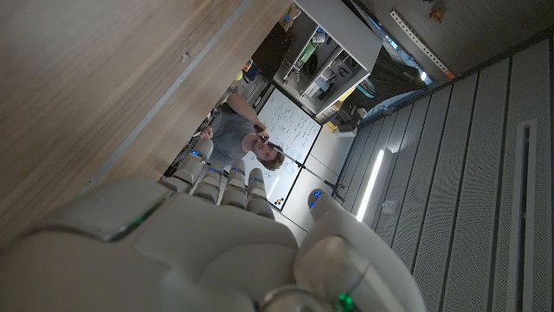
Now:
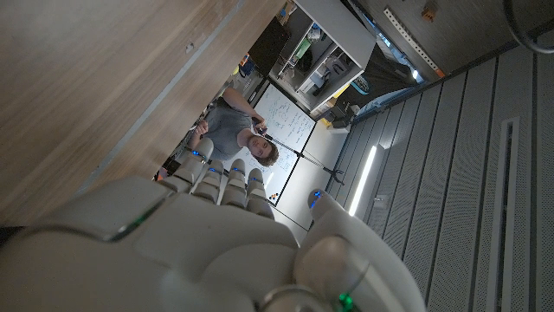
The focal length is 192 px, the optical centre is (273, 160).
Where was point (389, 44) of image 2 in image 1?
[395, 46]
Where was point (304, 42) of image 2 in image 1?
[309, 46]
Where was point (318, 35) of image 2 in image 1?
[322, 39]
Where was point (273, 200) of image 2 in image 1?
[279, 205]
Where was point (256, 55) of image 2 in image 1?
[260, 61]
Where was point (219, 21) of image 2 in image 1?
[217, 29]
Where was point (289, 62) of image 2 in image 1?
[294, 67]
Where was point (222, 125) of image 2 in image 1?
[227, 130]
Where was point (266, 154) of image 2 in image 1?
[272, 157]
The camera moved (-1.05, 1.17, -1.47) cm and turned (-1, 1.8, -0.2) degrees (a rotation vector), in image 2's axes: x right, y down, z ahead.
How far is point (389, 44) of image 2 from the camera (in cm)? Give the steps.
Same point in image 1: (395, 46)
Lens distortion: small, but non-square pixels can throw off triangulation
Estimated depth ≈ 200.6 cm
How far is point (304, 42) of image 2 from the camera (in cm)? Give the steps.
Same point in image 1: (309, 46)
Lens distortion: small, but non-square pixels can throw off triangulation
Estimated depth ≈ 204.4 cm
